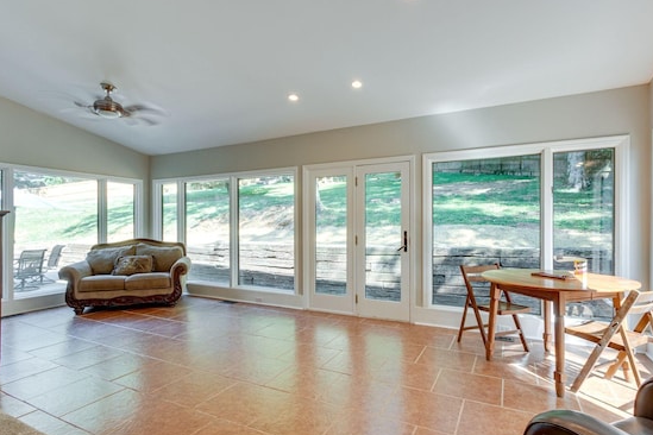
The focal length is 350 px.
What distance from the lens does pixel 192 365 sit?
119 inches

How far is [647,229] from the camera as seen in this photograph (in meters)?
3.18

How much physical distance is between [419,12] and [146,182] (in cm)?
580

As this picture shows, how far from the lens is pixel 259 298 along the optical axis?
5.43m

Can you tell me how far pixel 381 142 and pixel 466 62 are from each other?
154 centimetres

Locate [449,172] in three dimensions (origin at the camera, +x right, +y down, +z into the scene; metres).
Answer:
(1.49, -0.54, 4.21)

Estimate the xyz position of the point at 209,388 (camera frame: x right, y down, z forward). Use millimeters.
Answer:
(-876, 1290, 2599)

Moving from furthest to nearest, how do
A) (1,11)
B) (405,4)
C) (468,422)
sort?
(1,11)
(405,4)
(468,422)

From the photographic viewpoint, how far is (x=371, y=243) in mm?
4605

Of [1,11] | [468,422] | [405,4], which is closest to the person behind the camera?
[468,422]

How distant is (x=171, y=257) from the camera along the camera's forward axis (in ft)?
18.7

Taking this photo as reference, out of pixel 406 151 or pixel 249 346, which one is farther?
pixel 406 151

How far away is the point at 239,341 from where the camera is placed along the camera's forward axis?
12.0ft

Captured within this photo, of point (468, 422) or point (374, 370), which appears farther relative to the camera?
point (374, 370)

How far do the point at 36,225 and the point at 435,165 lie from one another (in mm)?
5753

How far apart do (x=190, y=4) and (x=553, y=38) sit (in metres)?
2.87

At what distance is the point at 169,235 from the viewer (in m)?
6.59

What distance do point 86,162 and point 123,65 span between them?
2740mm

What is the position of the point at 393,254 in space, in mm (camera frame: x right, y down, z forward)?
(867, 490, 4470)

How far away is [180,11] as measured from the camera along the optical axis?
2.89m

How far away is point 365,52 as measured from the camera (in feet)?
10.4

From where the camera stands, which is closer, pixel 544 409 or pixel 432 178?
pixel 544 409

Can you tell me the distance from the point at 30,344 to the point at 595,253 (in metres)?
5.88
